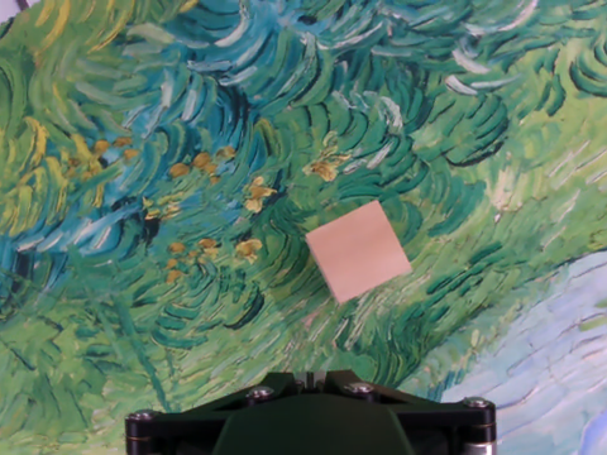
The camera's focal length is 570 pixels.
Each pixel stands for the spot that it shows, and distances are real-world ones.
Q1. distance from point [223, 230] to point [191, 87]? Reply in plain English.
A1. That's roughly 0.127 meters.

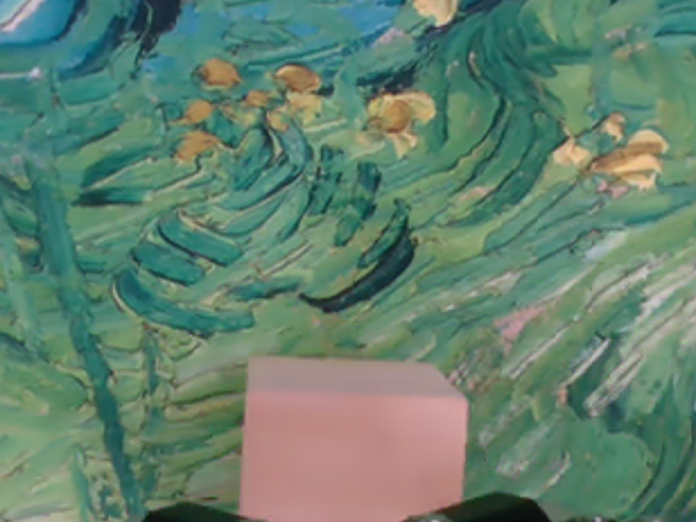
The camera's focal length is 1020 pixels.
Q2. distance from point [588, 326] to point [238, 351]? Reply in plain English.
A2. That's roughly 0.116 meters.

